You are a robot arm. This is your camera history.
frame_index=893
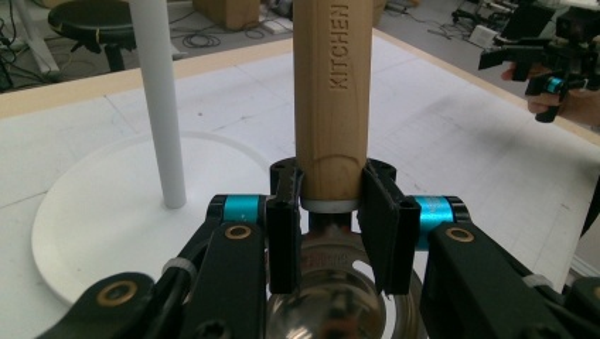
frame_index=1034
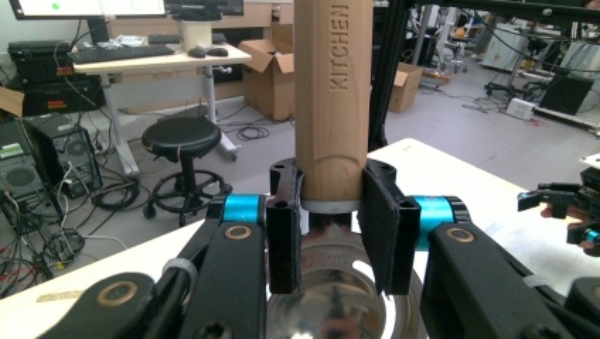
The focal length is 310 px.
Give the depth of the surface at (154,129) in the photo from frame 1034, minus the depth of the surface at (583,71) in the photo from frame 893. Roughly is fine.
89 centimeters.
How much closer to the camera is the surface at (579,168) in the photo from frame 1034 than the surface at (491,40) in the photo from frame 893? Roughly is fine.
67 centimeters.
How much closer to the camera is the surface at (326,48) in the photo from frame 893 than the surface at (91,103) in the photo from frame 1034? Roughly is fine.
225 centimeters.
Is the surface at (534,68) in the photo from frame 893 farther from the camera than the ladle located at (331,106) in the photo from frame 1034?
Yes.
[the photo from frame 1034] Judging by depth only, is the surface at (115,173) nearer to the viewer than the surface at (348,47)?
No.
